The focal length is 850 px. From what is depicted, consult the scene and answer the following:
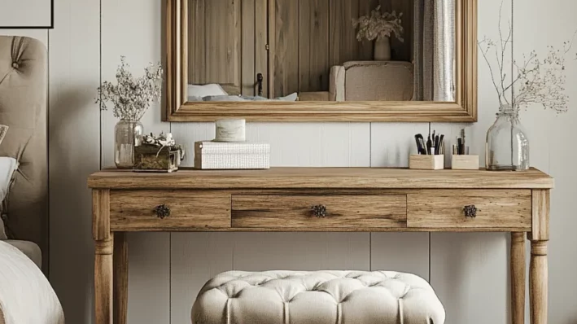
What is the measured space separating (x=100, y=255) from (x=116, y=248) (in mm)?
347

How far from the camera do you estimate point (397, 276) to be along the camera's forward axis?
252 centimetres

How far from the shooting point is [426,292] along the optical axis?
234 cm

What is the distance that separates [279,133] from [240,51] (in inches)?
12.7

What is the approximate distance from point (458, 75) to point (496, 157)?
0.36m

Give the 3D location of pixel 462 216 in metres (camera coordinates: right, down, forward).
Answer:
(0.53, 0.16, 2.57)

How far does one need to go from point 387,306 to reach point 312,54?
44.5 inches

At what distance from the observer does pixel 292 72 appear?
3.06 metres

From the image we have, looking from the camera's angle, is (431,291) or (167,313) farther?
(167,313)

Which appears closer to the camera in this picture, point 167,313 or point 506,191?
point 506,191

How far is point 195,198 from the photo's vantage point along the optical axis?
2602 millimetres

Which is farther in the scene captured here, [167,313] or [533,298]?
[167,313]

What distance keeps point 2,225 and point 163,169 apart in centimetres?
61

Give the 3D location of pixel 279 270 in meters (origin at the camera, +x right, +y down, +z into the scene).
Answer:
(-0.03, 0.38, 2.96)

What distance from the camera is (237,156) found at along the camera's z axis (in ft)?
9.28

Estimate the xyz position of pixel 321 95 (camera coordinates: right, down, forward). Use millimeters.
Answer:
(120, -238, 3055)

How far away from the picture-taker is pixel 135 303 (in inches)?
123

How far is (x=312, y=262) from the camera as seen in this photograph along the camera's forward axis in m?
3.08

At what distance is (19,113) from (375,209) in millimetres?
1294

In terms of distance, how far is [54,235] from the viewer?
10.3 feet

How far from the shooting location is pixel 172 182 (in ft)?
8.49
